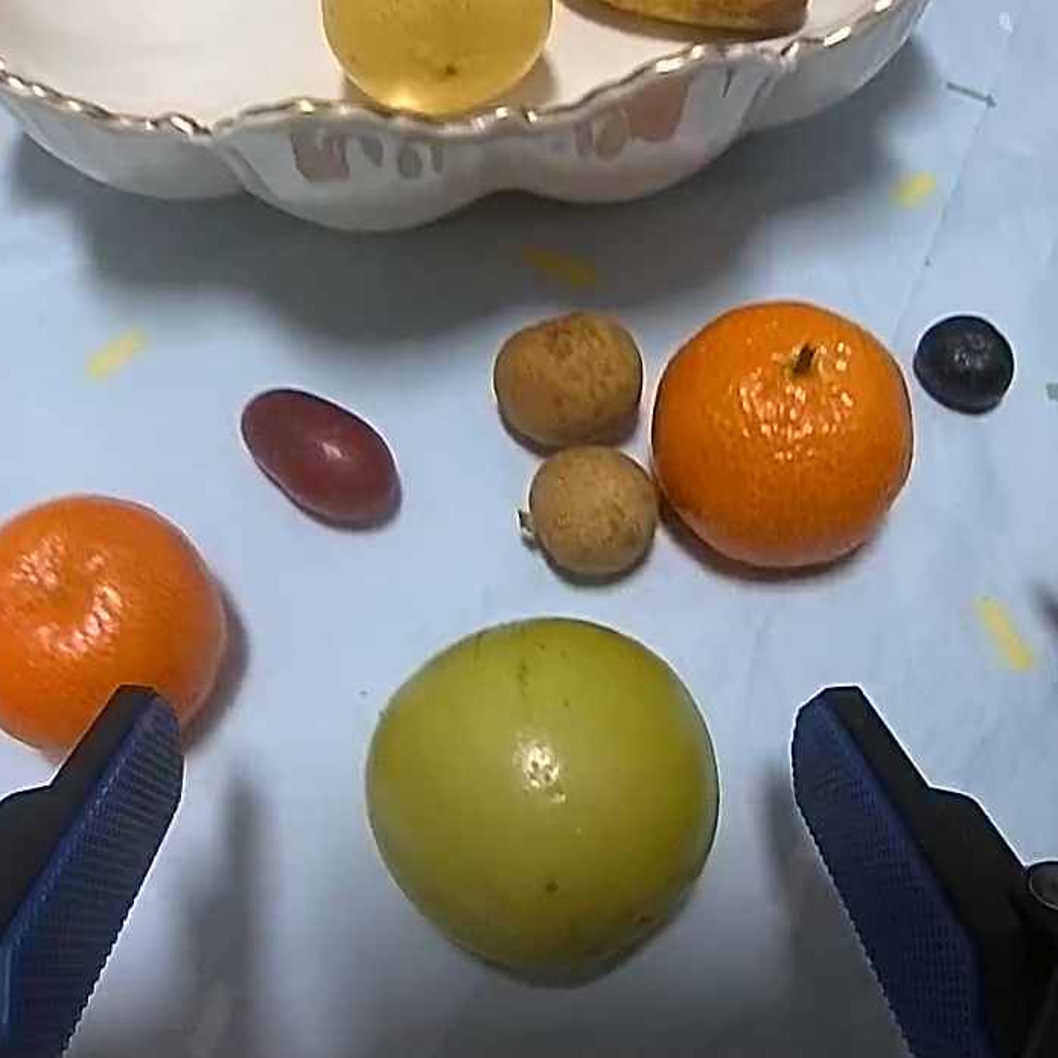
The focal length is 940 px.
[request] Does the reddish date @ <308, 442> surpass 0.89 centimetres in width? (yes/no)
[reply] Yes.
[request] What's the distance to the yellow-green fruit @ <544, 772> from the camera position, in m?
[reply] 0.108 metres.
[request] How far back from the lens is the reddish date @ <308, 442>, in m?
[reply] 0.168 metres.
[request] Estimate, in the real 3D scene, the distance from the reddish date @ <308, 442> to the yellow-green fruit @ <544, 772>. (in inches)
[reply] 3.2 inches.
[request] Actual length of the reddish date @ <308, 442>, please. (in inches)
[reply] 1.3 inches.
